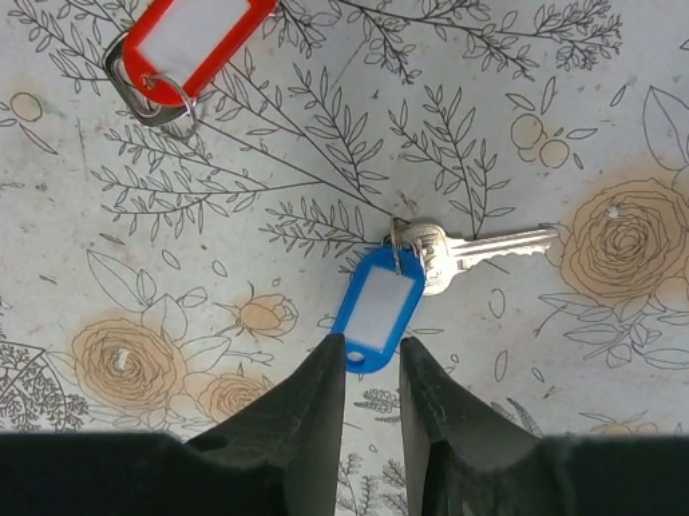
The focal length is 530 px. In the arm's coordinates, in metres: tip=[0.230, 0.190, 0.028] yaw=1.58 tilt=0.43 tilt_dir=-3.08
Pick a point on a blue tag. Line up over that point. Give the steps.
Blue tag: pixel (383, 297)
Going straight down, the gripper lands at: (374, 311)
Offset right in the image ≈ 0.003 m
Offset up in the image ≈ 0.006 m
Image right, in the arm's axes = (cos(yaw), sin(yaw)) = (cos(1.58), sin(1.58)) = (-0.009, 1.000)
Image up, in the arm's axes = (-sin(yaw), cos(yaw)) = (-1.000, -0.009)
Move = offset right · image right + offset up · image up = 0.003 · (-0.009, 1.000) + 0.006 · (-1.000, -0.009) = (-0.006, 0.003) m
Goal = tip + move = (0.230, 0.190) + (-0.006, 0.003) = (0.224, 0.193) m
Distance to move = √((-0.006)² + 0.003²) = 0.007 m
Lined up before moving (within 0.02 m)? 0.007 < 0.02, so yes
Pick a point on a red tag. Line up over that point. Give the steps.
Red tag: pixel (210, 7)
Going straight down, the gripper lands at: (374, 311)
Offset right in the image ≈ -0.040 m
Offset up in the image ≈ 0.088 m
Image right, in the arm's axes = (cos(yaw), sin(yaw)) = (cos(1.58), sin(1.58)) = (-0.009, 1.000)
Image up, in the arm's axes = (-sin(yaw), cos(yaw)) = (-1.000, -0.009)
Move = offset right · image right + offset up · image up = -0.040 · (-0.009, 1.000) + 0.088 · (-1.000, -0.009) = (-0.088, -0.041) m
Goal = tip + move = (0.230, 0.190) + (-0.088, -0.041) = (0.142, 0.149) m
Distance to move = √((-0.088)² + (-0.041)²) = 0.097 m
Lined up before moving (within 0.02 m)? 0.097 ≥ 0.02, so no
